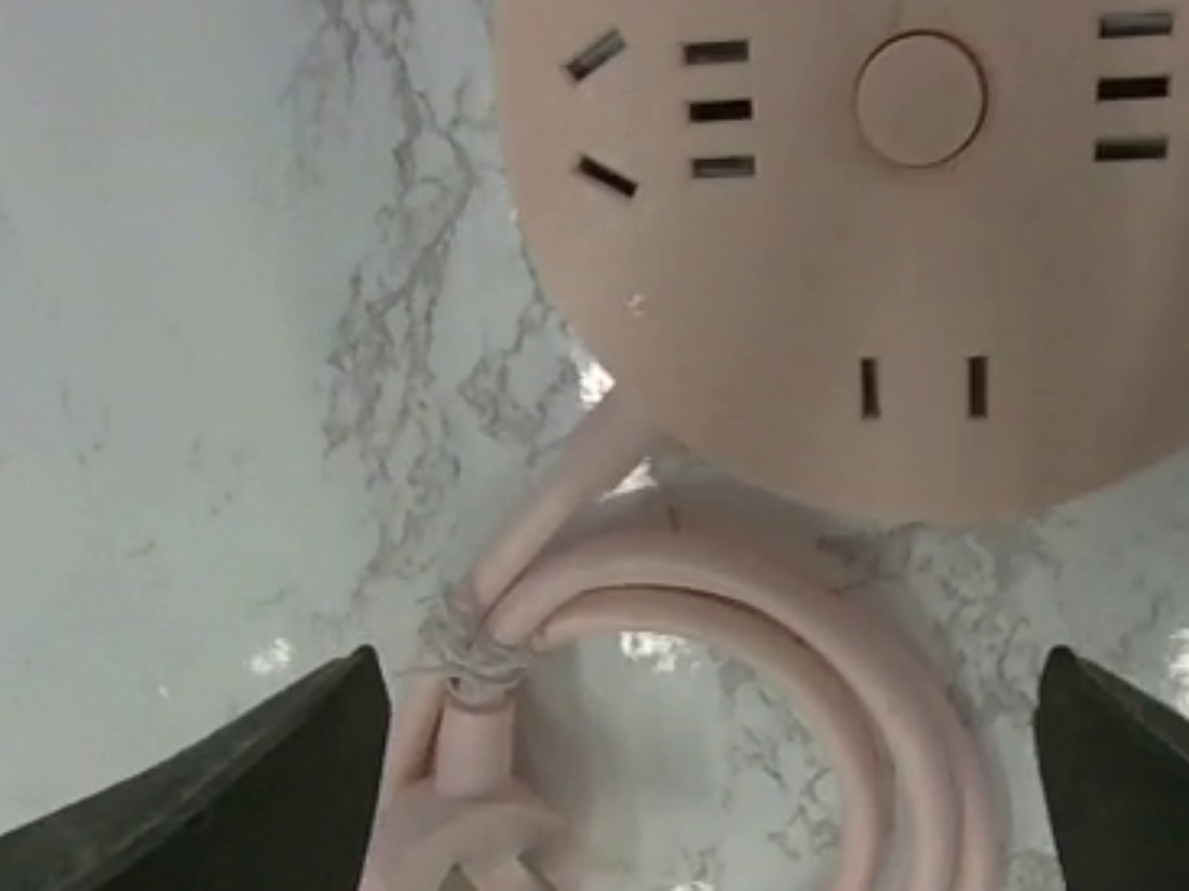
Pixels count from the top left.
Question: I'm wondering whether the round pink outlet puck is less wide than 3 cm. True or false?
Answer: true

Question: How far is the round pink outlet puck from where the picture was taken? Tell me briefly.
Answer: It's roughly 13.7 cm from the lens.

